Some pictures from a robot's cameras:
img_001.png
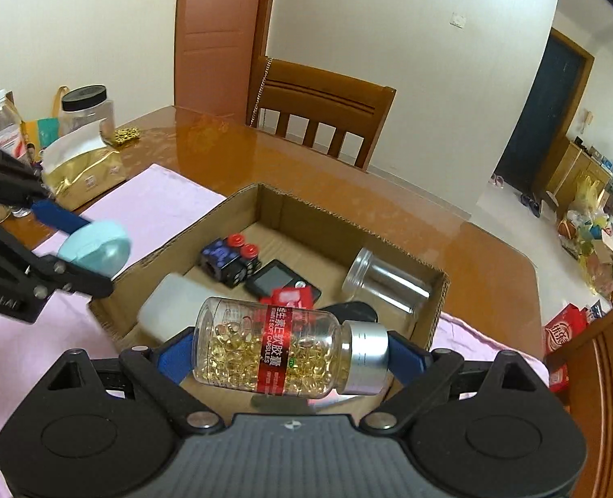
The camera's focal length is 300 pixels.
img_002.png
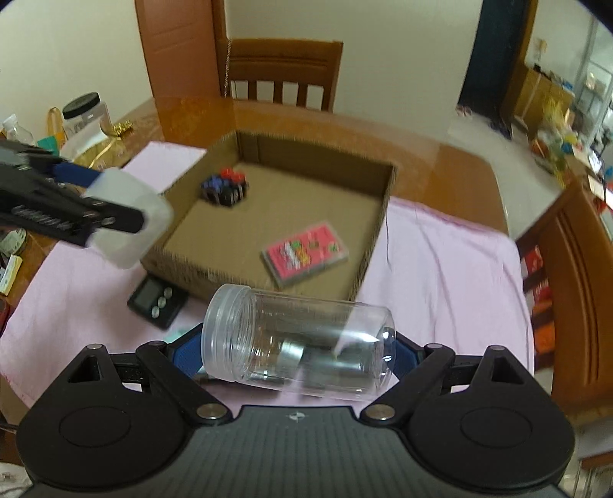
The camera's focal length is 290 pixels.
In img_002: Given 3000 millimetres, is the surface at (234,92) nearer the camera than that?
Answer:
Yep
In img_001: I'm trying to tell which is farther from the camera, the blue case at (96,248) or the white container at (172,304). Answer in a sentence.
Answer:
In terms of distance to the camera, between the blue case at (96,248) and the white container at (172,304) the larger belongs to the white container.
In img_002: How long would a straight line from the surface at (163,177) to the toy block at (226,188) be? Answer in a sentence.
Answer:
Between the surface at (163,177) and the toy block at (226,188), the distance is 171 millimetres.
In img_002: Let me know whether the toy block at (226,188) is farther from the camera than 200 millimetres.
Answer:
Yep
